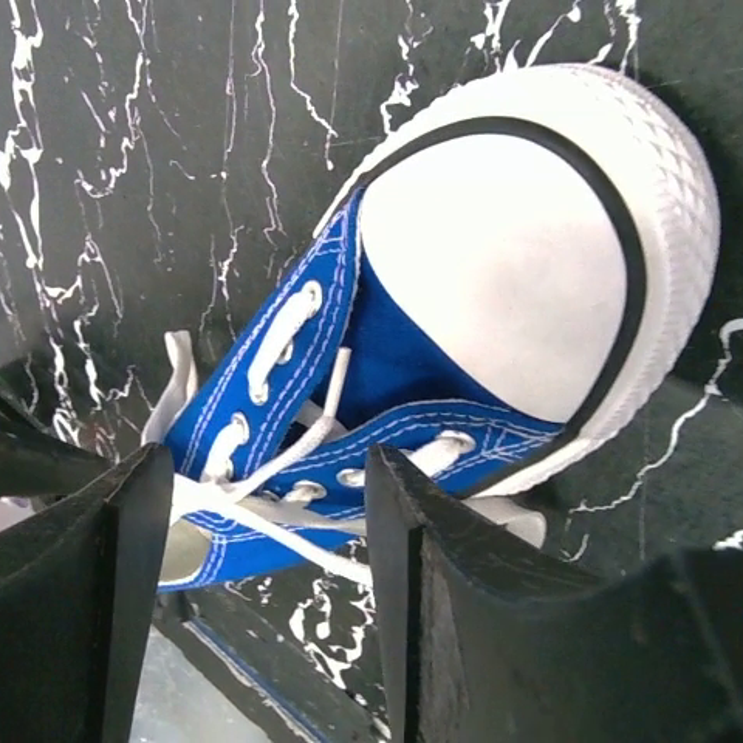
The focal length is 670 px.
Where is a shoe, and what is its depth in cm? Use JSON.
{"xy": [465, 336], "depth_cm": 14.4}
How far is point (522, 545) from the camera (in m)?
0.088
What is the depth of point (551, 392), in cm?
14.2
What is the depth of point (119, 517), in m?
0.099
